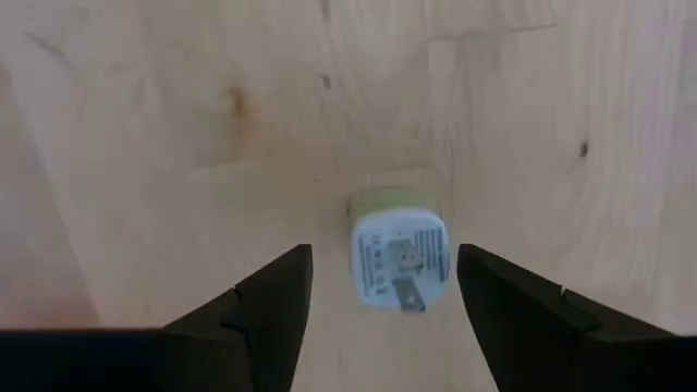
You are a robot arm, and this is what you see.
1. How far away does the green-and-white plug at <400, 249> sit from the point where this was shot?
around 10.7 centimeters
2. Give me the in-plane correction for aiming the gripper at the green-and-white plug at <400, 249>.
right 0.5 centimeters; up 0.3 centimeters
